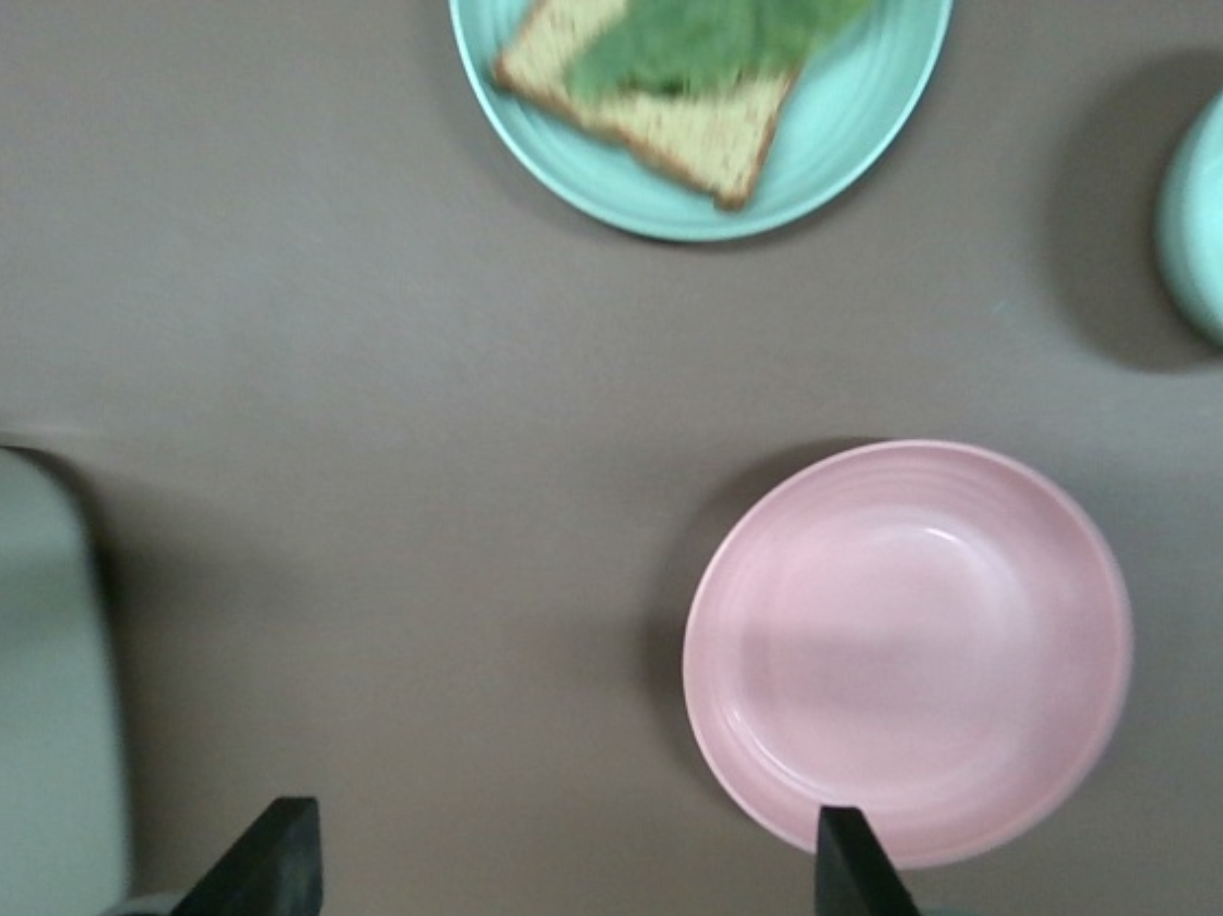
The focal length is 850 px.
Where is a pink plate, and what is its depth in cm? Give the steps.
Location: (908, 642)
Edges: (692, 614), (1125, 688)
Apparent size = sqrt((1125 - 692)^2 + (688 - 614)^2) = 439 px
Real size ≈ 19.9 cm
Distance = focal length * real size / apparent size = 850 * 19.9 / 439 = 38.5 cm
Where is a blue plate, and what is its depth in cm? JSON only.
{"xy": [856, 96], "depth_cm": 34.8}
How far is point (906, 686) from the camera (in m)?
0.401
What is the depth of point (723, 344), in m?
0.376
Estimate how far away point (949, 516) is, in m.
0.384
